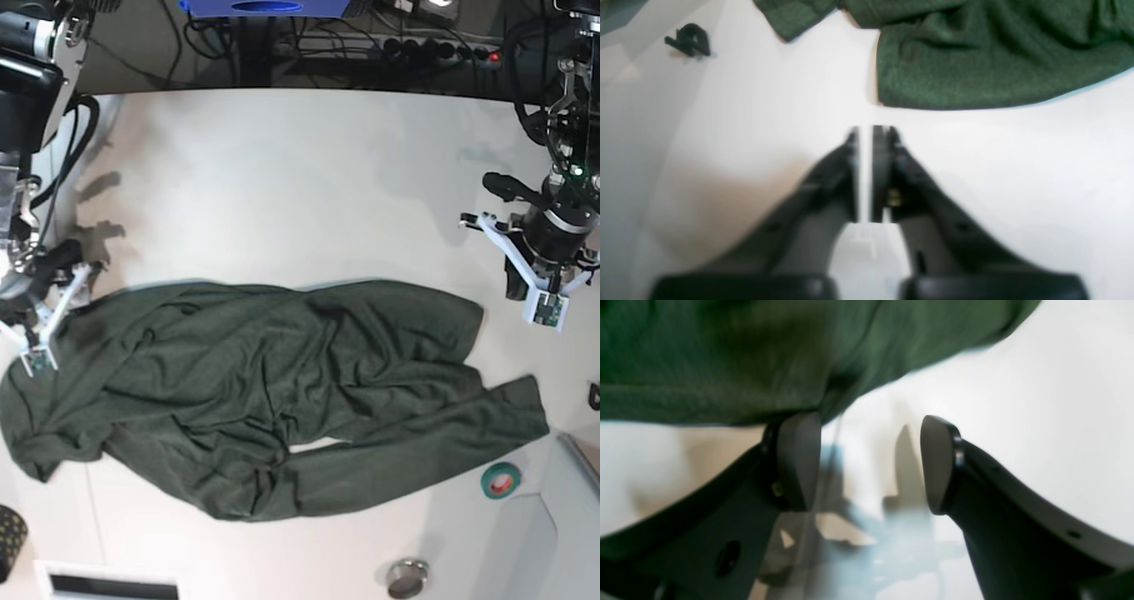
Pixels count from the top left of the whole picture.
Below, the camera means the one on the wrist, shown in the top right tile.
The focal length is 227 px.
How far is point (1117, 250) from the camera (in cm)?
15.1
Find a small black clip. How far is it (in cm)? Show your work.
Pixel: (690, 39)
Edge pixels: (687, 24), (687, 55)
Apparent size = 55 - 24 = 31 px
Real size ≈ 3.4 cm
Distance from the camera = focal length · real size / apparent size = 227 · 3.4 / 31 = 24.9 cm
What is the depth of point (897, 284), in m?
0.18
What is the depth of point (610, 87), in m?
0.29
